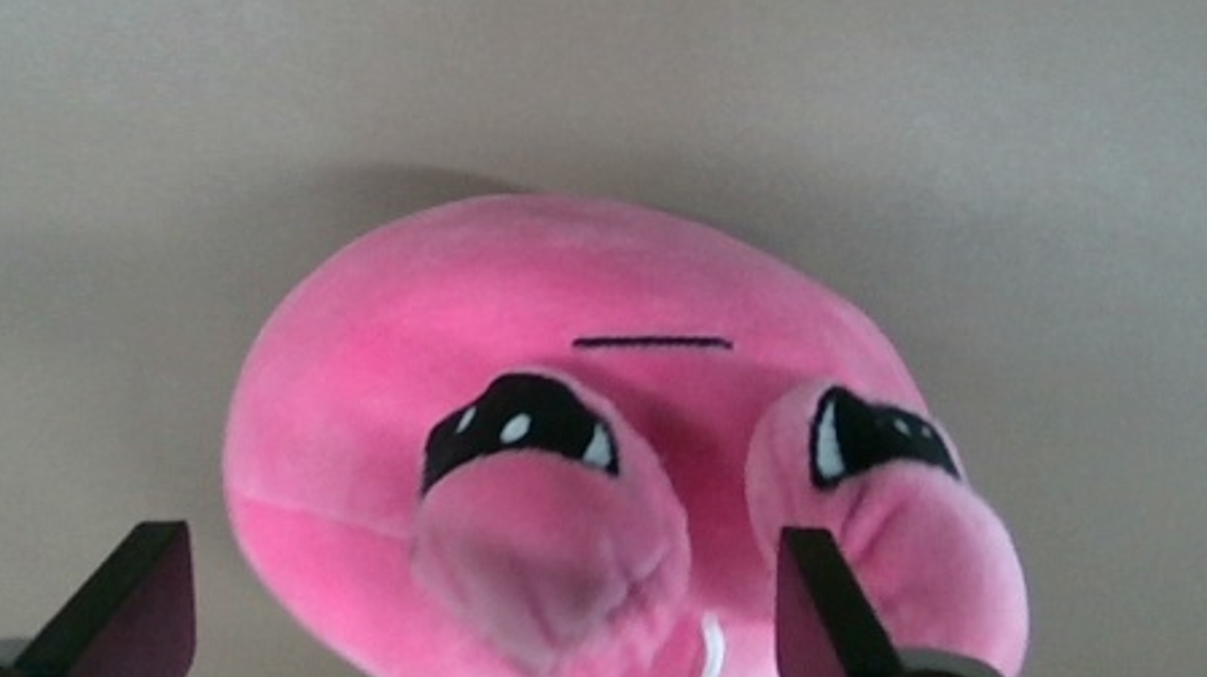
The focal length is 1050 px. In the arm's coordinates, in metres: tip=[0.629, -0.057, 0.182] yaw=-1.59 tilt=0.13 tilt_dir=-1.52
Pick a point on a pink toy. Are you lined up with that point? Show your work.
Pink toy: at (536, 420)
Where the gripper would land: (476, 543)
Offset right in the image ≈ 0.013 m
Offset up in the image ≈ 0.017 m
Image right, in the arm's axes = (cos(yaw), sin(yaw)) = (cos(-1.59), sin(-1.59)) = (-0.019, -1.000)
Image up, in the arm's axes = (-sin(yaw), cos(yaw)) = (1.000, -0.019)
Move = offset right · image right + offset up · image up = 0.013 · (-0.019, -1.000) + 0.017 · (1.000, -0.019) = (0.017, -0.013) m
New position = tip + move = (0.629, -0.057) + (0.017, -0.013) = (0.646, -0.070) m
Length of the move = √(0.017² + (-0.013)²) = 0.021 m
Lined up (within 0.02 m)? 0.021 ≥ 0.02, so no
